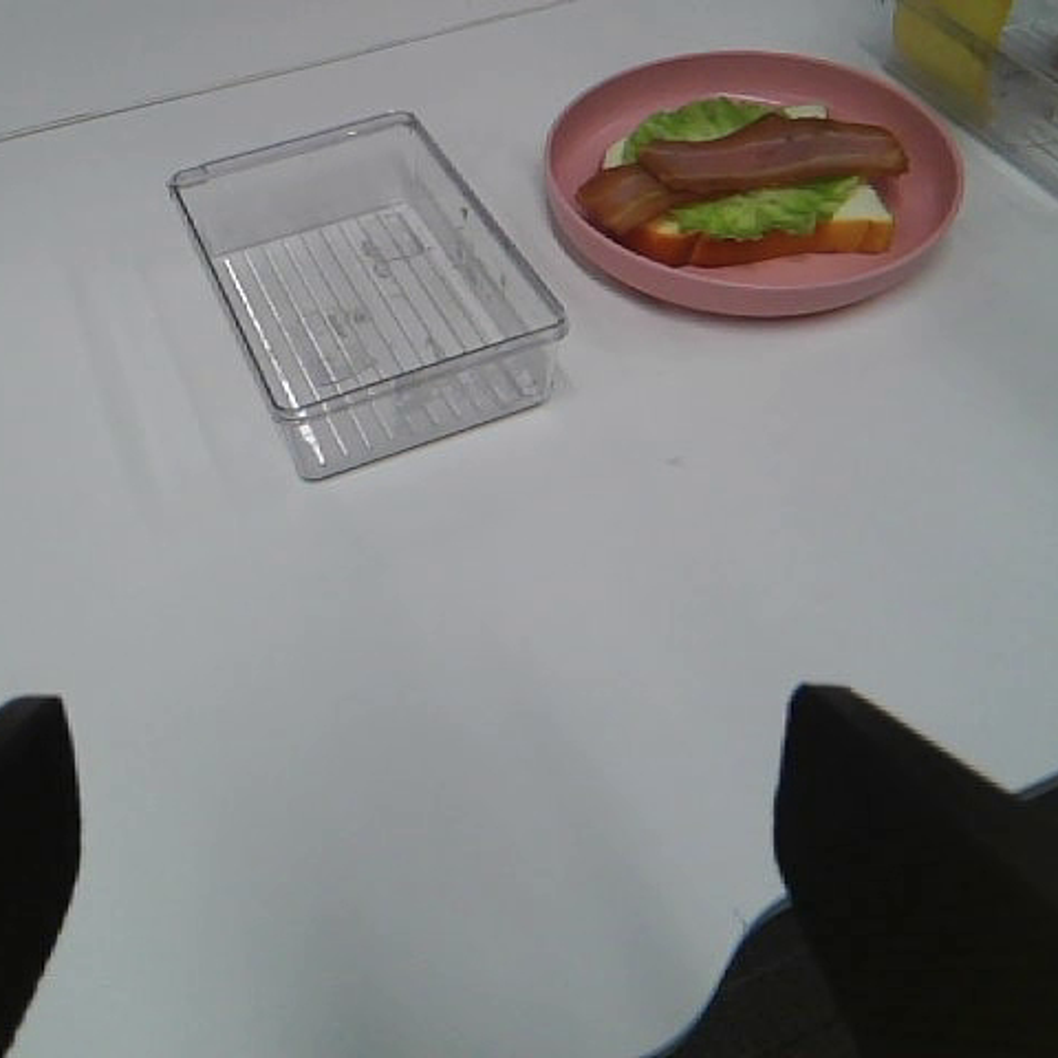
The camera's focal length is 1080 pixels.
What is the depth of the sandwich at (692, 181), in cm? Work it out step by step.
Real size ≈ 14.9 cm
Opposite edges: (587, 181), (880, 181)
Apparent size = 880 - 587 = 293 px
Distance from the camera = focal length * real size / apparent size = 1080 * 14.9 / 293 = 54.9 cm
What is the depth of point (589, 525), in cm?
45.0
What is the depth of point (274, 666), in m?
0.413
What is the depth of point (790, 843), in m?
0.118
